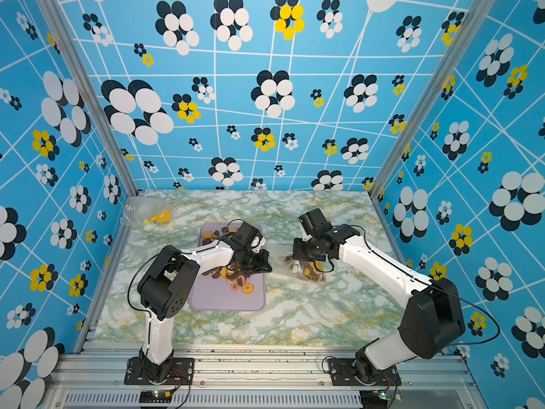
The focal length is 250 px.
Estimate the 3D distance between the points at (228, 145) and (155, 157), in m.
0.328
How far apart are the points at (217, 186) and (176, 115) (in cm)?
39.4
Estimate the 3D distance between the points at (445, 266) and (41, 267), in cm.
126.1
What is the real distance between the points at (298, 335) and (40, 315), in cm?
76.5
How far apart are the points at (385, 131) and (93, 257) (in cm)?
124.3
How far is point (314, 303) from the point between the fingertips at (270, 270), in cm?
18.9
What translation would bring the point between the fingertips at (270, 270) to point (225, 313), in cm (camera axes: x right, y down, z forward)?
-16.3, 13.6, -4.6
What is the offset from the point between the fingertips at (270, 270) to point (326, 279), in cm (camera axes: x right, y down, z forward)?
21.3, 3.9, 2.8
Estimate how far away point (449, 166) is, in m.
0.824
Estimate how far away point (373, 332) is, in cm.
83.0
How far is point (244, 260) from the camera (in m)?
0.807
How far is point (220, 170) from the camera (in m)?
1.176
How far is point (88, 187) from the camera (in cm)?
90.3
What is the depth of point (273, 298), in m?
0.903
